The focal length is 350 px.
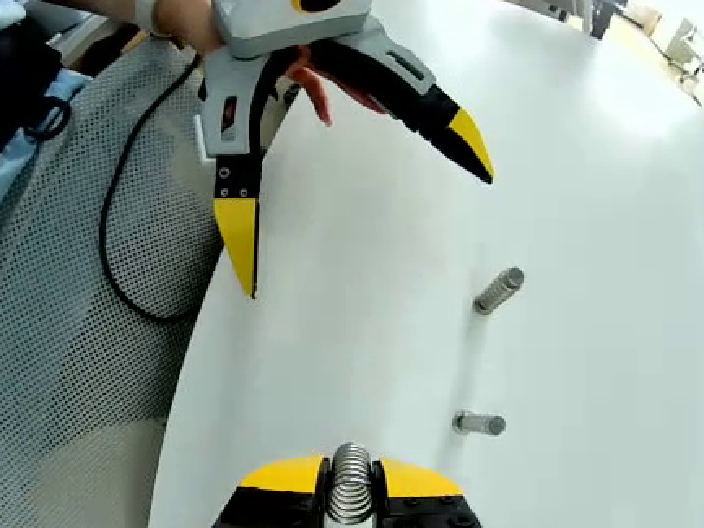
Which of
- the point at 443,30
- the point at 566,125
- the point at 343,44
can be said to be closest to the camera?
the point at 343,44

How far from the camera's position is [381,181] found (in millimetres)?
286

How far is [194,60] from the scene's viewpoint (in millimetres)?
226

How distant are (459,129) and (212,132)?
13.6 centimetres

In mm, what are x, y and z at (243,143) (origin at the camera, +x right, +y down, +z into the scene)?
(-52, -59, 153)

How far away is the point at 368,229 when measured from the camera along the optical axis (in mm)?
266

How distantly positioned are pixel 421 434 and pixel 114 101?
12.63 inches

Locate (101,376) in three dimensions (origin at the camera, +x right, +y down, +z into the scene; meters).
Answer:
(-0.187, 0.079, 0.196)

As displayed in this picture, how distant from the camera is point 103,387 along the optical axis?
0.196m

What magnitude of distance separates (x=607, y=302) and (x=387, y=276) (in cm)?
20.0

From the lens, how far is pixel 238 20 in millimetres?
118

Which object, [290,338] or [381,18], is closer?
[290,338]

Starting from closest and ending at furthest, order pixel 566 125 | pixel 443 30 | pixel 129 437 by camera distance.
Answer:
pixel 129 437 → pixel 566 125 → pixel 443 30

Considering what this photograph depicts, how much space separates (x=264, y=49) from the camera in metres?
0.145

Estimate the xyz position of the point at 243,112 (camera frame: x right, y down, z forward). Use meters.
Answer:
(-0.053, -0.076, 0.153)

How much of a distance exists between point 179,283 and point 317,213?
12.7cm

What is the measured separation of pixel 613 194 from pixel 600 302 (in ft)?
0.454

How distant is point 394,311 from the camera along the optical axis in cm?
24.0

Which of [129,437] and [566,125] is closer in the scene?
[129,437]

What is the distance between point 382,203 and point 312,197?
2.25 inches

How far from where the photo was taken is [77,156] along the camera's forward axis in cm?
17.3

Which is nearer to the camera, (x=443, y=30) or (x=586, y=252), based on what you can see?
(x=586, y=252)

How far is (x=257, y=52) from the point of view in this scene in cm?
14.5
